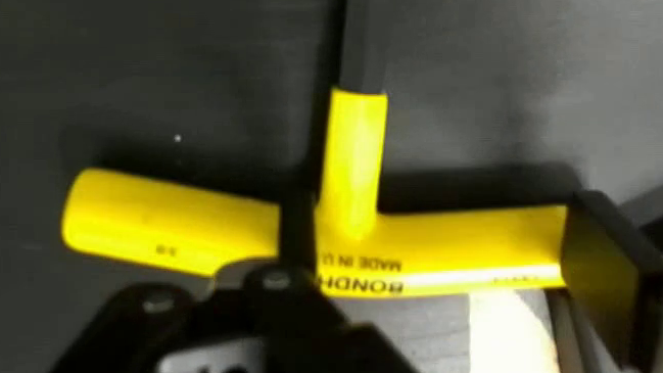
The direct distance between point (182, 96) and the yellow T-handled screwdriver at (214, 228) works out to 33 millimetres.
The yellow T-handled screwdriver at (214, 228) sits 169 millimetres from the camera.
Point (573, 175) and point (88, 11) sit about 123 millimetres from each other.
